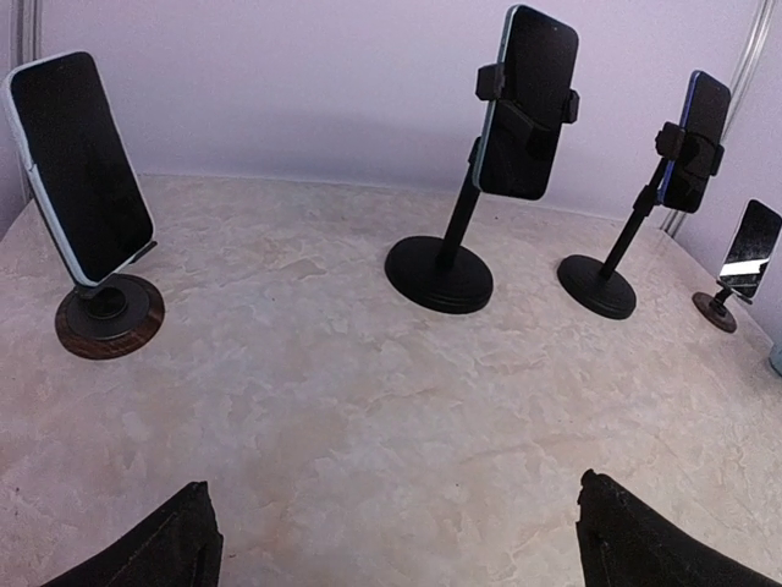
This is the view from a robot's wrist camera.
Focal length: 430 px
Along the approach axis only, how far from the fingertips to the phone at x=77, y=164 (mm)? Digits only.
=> 160
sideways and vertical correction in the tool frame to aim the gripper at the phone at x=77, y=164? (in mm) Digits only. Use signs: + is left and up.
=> 194, 67
